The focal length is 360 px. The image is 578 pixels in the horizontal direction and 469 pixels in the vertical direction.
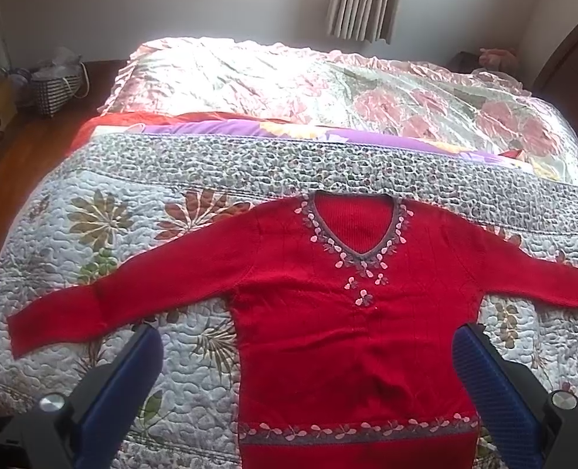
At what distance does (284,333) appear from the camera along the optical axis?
563mm

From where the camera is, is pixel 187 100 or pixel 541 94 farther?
pixel 541 94

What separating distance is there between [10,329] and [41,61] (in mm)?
2180

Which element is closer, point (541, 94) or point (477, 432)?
point (477, 432)

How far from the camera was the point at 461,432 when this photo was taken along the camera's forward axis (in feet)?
1.548

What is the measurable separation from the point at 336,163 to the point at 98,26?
6.707 feet

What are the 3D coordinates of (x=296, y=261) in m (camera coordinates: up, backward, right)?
(-0.048, -0.639, 0.014)

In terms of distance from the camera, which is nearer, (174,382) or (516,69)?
(174,382)

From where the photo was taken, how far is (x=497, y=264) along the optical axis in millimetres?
648

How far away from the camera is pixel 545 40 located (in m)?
1.483

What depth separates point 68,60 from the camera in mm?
1796

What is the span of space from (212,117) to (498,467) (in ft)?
3.963

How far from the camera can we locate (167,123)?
3.340ft

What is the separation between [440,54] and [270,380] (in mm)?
2162

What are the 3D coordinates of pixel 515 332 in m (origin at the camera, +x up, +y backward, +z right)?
(-0.193, -0.568, 0.429)

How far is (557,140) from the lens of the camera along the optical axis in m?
1.102

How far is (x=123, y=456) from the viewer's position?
0.435 m
